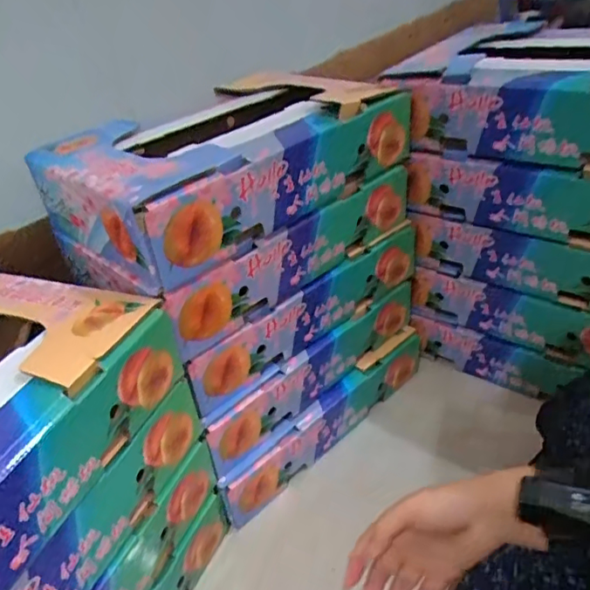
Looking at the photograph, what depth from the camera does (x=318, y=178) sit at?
0.620 meters

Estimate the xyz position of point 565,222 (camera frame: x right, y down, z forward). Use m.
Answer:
(0.319, -0.086, 0.648)

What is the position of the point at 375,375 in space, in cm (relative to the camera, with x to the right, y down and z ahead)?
(12.5, 12.5, 84.6)

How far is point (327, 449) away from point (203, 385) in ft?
0.894

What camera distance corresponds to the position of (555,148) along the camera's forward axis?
0.620 metres

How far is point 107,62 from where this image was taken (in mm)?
828

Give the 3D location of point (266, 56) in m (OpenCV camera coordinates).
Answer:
(-0.059, -0.497, 1.142)

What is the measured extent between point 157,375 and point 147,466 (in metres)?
0.098

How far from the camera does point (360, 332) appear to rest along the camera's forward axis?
80.5cm

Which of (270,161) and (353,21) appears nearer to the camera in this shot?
(270,161)

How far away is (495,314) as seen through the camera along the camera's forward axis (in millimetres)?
817

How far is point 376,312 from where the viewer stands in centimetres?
82.9

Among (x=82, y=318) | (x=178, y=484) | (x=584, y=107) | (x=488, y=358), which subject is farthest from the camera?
(x=488, y=358)

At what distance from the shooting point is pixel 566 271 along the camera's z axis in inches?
27.34

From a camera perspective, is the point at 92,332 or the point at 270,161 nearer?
the point at 92,332

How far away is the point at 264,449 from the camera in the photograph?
28.01 inches

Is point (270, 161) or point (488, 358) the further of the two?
point (488, 358)

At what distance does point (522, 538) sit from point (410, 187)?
0.468 metres

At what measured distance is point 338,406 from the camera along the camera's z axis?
805mm

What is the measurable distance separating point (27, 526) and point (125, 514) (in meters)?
0.133

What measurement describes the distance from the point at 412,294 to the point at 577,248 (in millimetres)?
281

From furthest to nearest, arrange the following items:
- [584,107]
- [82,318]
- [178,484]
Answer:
[178,484], [584,107], [82,318]

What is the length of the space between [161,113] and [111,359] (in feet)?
1.622
